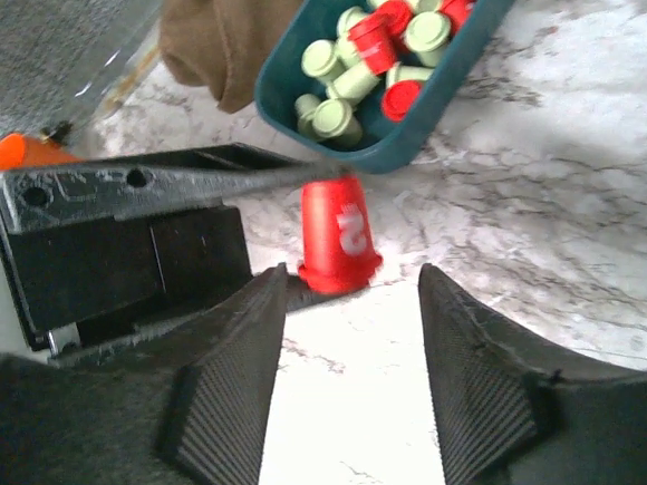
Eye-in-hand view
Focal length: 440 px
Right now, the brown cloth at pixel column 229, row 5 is 370 millimeters from the gripper tips.
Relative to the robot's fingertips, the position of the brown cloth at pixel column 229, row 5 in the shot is higher.
